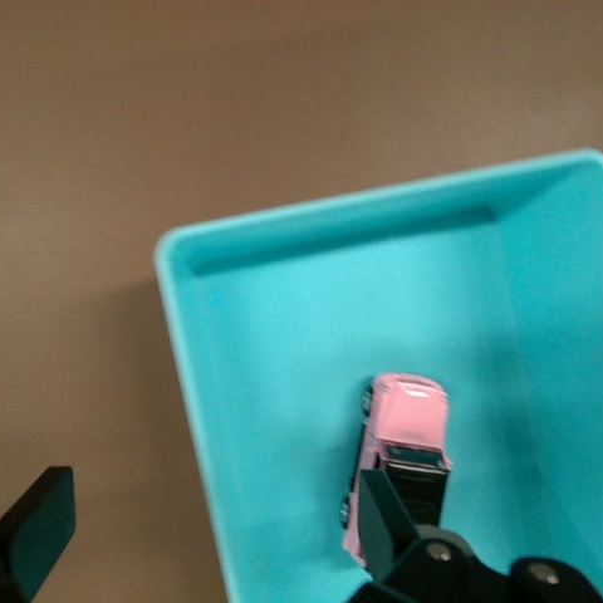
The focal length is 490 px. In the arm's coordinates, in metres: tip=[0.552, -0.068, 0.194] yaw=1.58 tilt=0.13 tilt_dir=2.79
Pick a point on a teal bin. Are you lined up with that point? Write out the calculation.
Teal bin: at (483, 282)
Spot straight below the gripper: (223, 393)
Error right in the picture ≈ 0.181 m
Error up in the picture ≈ 0.072 m
Picture right, in the arm's axes = (cos(yaw), sin(yaw)) = (cos(1.58), sin(1.58)) = (-0.009, 1.000)
Picture up, in the arm's axes = (-sin(yaw), cos(yaw)) = (-1.000, -0.009)
Move = error right × picture right + error up × picture up = 0.181 × (-0.009, 1.000) + 0.072 × (-1.000, -0.009) = (-0.074, 0.180) m
Goal = tip + move = (0.552, -0.068) + (-0.074, 0.180) = (0.478, 0.112) m
Distance to move = √((-0.074)² + 0.180²) = 0.195 m
Lined up (within 0.02 m)? 0.195 ≥ 0.02, so no
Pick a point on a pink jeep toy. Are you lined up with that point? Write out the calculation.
Pink jeep toy: at (393, 392)
Spot straight below the gripper: (223, 393)
Error right in the picture ≈ 0.103 m
Error up in the picture ≈ 0.005 m
Picture right, in the arm's axes = (cos(yaw), sin(yaw)) = (cos(1.58), sin(1.58)) = (-0.009, 1.000)
Picture up, in the arm's axes = (-sin(yaw), cos(yaw)) = (-1.000, -0.009)
Move = error right × picture right + error up × picture up = 0.103 × (-0.009, 1.000) + 0.005 × (-1.000, -0.009) = (-0.006, 0.103) m
Goal = tip + move = (0.552, -0.068) + (-0.006, 0.103) = (0.546, 0.035) m
Distance to move = √((-0.006)² + 0.103²) = 0.103 m
Lined up (within 0.02 m)? 0.103 ≥ 0.02, so no
